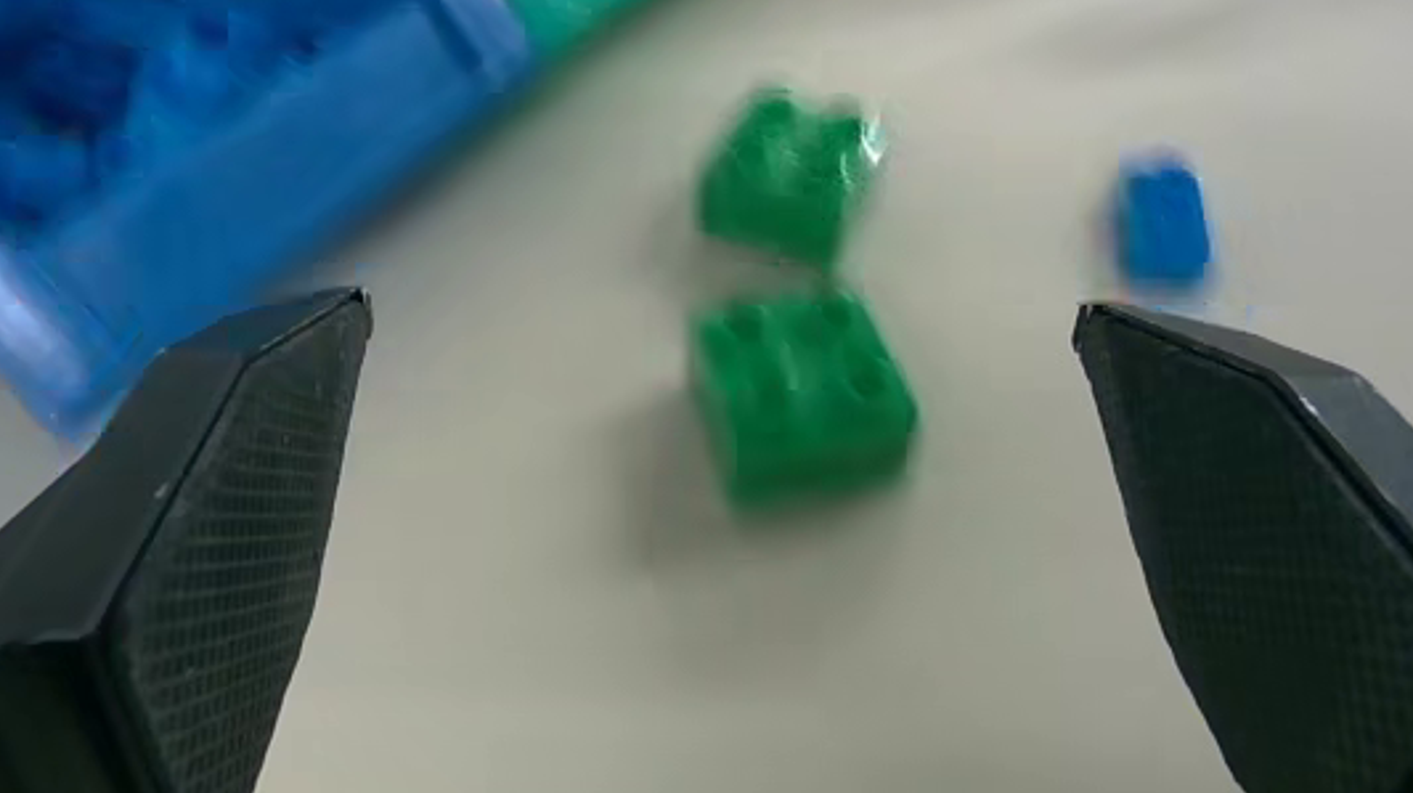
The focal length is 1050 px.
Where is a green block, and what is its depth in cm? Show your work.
Location: (807, 407)
Edge pixels: (704, 410), (903, 380)
Span in the image = sqrt((903 - 704)^2 + (410 - 380)^2) = 201 px
True span ≈ 3.2 cm
Distance from the camera = focal length * true span / span in the image = 1050 * 3.2 / 201 = 16.7 cm
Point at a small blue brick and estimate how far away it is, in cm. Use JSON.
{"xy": [1162, 210], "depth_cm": 21.2}
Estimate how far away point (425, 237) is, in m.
0.218
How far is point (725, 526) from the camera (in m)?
0.162
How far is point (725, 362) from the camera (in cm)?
17.3
